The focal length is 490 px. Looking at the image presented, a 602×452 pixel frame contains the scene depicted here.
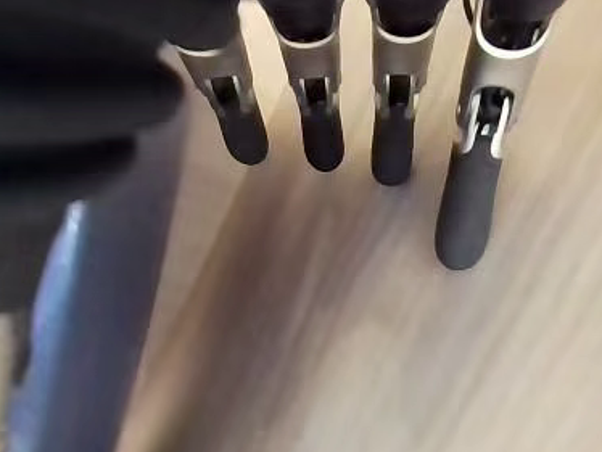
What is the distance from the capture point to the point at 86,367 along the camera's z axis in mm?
133

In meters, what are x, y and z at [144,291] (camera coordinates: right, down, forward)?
(-0.048, 0.020, 0.152)

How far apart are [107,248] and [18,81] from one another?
9.4cm

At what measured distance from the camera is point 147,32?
5.3cm

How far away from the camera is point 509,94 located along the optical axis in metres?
0.099

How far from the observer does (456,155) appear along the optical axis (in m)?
0.113

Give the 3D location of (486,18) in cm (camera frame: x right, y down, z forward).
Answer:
(3.4, -3.7, 8.9)

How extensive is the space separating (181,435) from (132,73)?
0.134 metres

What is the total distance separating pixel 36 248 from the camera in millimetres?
69

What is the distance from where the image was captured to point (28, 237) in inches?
2.56

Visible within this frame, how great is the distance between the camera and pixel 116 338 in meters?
0.143

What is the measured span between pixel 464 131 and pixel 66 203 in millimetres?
82

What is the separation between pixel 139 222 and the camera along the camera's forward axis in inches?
5.83

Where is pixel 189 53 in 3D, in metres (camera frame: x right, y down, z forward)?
(-0.025, -0.039, 0.117)

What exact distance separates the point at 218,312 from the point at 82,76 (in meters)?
0.117

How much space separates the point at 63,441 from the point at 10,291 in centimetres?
7.7

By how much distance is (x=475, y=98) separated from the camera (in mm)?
102
